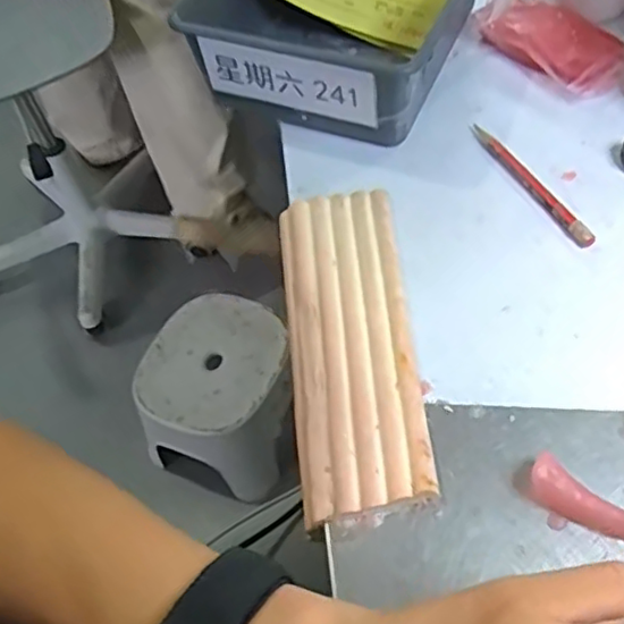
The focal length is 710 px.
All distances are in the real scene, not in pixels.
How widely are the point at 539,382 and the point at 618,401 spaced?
0.125 ft

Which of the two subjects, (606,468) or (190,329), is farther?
(190,329)

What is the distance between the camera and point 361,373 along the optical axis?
1.127 feet

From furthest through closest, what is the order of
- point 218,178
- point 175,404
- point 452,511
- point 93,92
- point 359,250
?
point 93,92
point 218,178
point 175,404
point 359,250
point 452,511

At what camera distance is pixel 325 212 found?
40.7 cm

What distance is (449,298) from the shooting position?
0.370 metres

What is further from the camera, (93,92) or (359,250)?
(93,92)

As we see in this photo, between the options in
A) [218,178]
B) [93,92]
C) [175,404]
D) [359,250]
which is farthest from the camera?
[93,92]

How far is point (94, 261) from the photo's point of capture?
1.473 m

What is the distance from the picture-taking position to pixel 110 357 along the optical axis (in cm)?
142.9

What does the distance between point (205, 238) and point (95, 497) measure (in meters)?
1.128

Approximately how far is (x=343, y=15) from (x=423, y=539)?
35.6cm

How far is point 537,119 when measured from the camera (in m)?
0.444

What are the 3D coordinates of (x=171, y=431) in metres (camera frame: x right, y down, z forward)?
(-0.212, 0.186, 1.091)

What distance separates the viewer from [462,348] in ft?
1.155

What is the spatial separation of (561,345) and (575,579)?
0.171m

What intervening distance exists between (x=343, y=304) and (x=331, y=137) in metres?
0.129

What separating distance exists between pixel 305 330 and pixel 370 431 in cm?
6.9

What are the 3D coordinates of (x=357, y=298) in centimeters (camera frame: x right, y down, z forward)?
(2.4, -0.6, 37.1)

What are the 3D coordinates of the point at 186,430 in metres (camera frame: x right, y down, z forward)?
(-0.186, 0.182, 1.074)

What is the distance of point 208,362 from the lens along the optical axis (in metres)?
1.130

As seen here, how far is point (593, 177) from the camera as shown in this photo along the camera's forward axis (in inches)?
16.18

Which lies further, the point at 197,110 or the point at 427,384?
the point at 197,110
